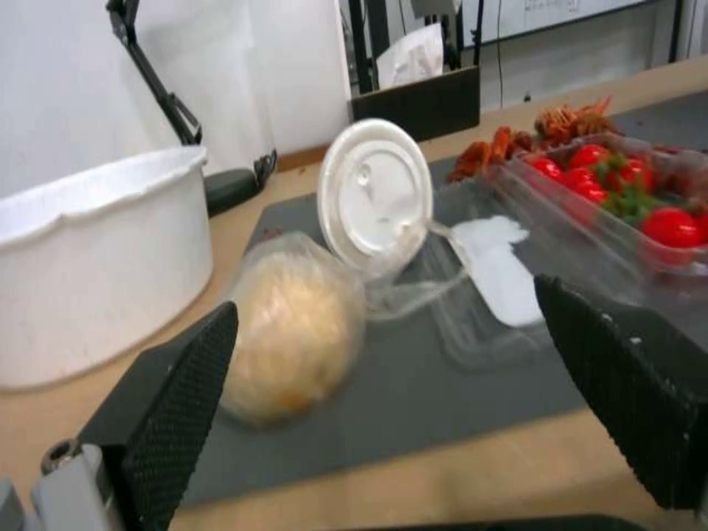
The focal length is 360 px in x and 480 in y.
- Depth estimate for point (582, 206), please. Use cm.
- 23.7 cm.
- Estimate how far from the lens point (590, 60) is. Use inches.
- 104.1 in.
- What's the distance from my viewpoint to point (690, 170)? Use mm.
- 255 mm.
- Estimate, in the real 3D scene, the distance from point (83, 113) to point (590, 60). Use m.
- 3.165 m.
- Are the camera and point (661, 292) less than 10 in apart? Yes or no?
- Yes.
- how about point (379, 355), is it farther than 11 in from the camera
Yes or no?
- No.
